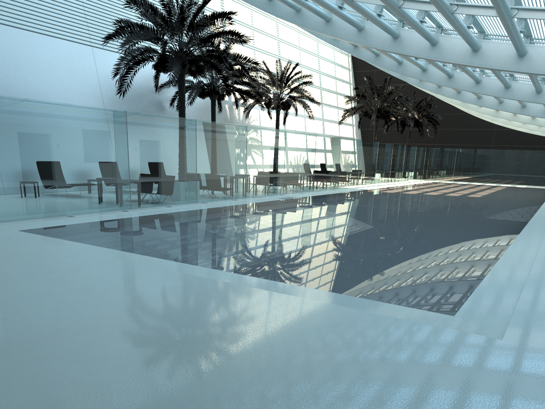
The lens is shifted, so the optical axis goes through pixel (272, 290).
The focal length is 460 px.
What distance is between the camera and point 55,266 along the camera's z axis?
6.67 m

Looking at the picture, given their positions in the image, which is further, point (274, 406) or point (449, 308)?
point (449, 308)

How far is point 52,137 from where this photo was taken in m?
10.9

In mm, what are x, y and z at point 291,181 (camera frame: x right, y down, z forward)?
(841, -4851, 20655)

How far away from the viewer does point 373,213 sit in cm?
1471

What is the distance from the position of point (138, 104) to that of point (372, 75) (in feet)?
90.5

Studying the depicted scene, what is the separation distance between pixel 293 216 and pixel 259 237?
12.7 feet

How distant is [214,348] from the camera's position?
13.3 feet

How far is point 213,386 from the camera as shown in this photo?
11.1 feet

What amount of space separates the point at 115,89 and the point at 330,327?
1936 cm

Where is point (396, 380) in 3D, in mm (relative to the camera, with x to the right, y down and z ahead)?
(955, 691, 3581)

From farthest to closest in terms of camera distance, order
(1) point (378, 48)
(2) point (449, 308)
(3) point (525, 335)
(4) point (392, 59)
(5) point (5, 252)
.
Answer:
(4) point (392, 59) > (1) point (378, 48) > (5) point (5, 252) > (2) point (449, 308) > (3) point (525, 335)

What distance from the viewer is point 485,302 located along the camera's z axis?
5.76 meters

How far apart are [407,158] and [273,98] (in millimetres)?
13545

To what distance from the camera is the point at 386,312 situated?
5.24 m

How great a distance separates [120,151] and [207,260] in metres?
6.76

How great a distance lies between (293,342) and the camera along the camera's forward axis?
4.25m

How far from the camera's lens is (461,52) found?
10.5 metres

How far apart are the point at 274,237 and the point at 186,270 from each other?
11.5 ft

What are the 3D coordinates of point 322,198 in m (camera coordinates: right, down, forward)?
(2.12, -3.89, 19.53)

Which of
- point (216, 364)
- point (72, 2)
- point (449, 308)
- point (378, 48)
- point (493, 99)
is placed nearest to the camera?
point (216, 364)

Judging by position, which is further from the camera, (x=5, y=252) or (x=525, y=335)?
(x=5, y=252)

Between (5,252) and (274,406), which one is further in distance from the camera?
(5,252)
